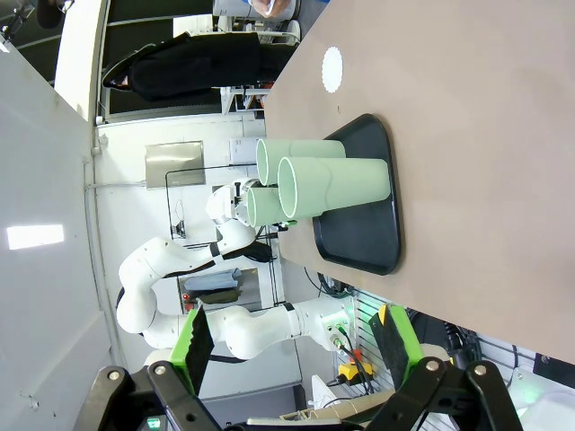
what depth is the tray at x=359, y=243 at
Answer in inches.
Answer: 24 inches
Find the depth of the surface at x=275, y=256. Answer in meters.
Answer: 4.43 meters
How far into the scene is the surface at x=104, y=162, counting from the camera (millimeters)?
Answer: 3857 millimeters
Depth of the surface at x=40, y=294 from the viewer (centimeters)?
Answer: 212 centimeters
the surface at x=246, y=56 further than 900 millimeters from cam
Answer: Yes
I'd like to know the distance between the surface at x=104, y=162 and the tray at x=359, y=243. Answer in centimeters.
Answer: 426 centimeters
